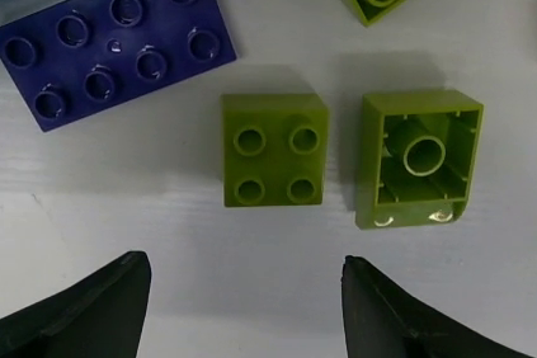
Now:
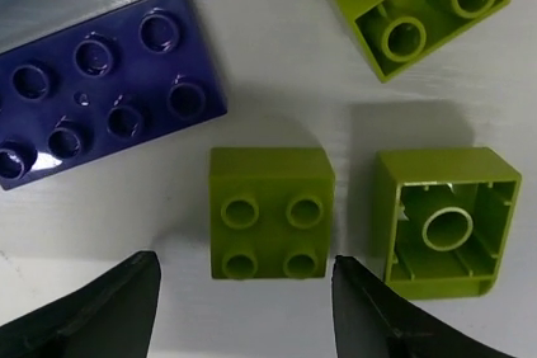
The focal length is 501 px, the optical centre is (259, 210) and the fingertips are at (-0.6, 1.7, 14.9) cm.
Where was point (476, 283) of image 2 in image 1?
[451, 205]
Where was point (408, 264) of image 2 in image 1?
[392, 189]
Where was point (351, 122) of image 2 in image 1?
[339, 69]
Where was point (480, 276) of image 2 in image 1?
[453, 198]
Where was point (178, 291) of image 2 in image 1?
[192, 227]
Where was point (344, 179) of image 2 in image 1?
[336, 116]
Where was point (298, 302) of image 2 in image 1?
[300, 235]
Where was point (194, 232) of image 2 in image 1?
[209, 168]
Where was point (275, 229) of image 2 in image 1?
[279, 155]
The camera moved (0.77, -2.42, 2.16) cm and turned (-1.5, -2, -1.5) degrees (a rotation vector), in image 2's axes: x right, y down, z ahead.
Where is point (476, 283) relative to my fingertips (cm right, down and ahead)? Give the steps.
In image 1: (451, 205)
Lens distortion: small
Without the rotation = (451, 205) rotated by (1.5, 2, 1.5) degrees = (472, 197)
Parallax in y = 197 − 283 = -86 px
Pixels from centre = 197 − 210 = -13 px
Depth = (focal length × move down − pixels from centre × move ahead) ÷ parallax = (501 × (-2.42) − (-13) × 2.16) ÷ (-86) = (-1212.42 − (-28.08)) ÷ (-86) = -1184.34 ÷ (-86) = 13.8 cm
Right of the camera = (x − centre x) × depth ÷ focal length = (476 − 259) × 13.8 ÷ 501 = 6.0 cm
Down from the camera = (y − centre y) × depth ÷ focal length = (283 − 210) × 13.8 ÷ 501 = 2.0 cm
Offset = (right, down, depth) − fingertips = (6.0, 2.0, 13.8) − (-0.6, 1.7, 14.9) = (6.6, 0.3, -1.1) cm
Would the fingertips close on that exact spot? no
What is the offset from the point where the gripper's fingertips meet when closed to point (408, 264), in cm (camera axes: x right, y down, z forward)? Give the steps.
In image 1: (392, 189)
Lens distortion: small
Without the rotation = (392, 189) rotated by (1.5, 2, 1.5) degrees = (412, 179)
Parallax in y = 179 − 264 = -85 px
Pixels from centre = 179 − 210 = -31 px
Depth = (focal length × move down − pixels from centre × move ahead) ÷ parallax = (501 × (-2.42) − (-31) × 2.16) ÷ (-85) = (-1212.42 − (-66.96)) ÷ (-85) = -1145.46 ÷ (-85) = 13.5 cm
Right of the camera = (x − centre x) × depth ÷ focal length = (408 − 259) × 13.5 ÷ 501 = 4.0 cm
Down from the camera = (y − centre y) × depth ÷ focal length = (264 − 210) × 13.5 ÷ 501 = 1.5 cm
Offset = (right, down, depth) − fingertips = (4.0, 1.5, 13.5) − (-0.6, 1.7, 14.9) = (4.6, -0.2, -1.4) cm
Would the fingertips close on that exact spot? maybe
